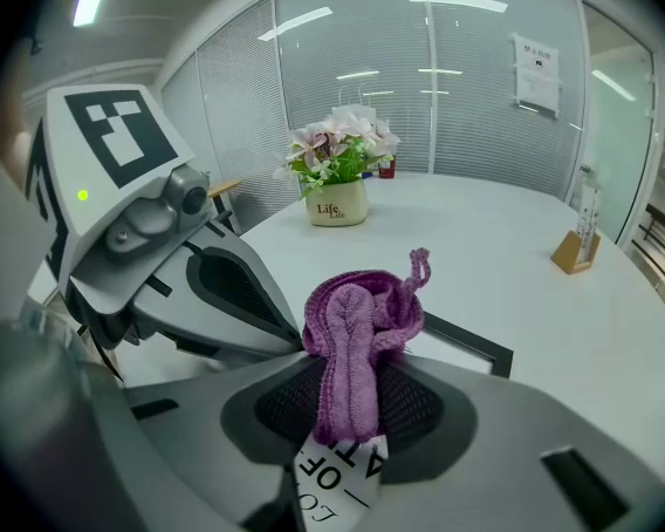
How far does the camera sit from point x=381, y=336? About 93 mm.
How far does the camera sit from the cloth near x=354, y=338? About 96 mm.
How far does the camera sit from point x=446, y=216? About 314 mm.
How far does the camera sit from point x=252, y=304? About 121 mm.
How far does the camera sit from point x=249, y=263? About 136 mm.
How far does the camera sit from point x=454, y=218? About 304 mm.
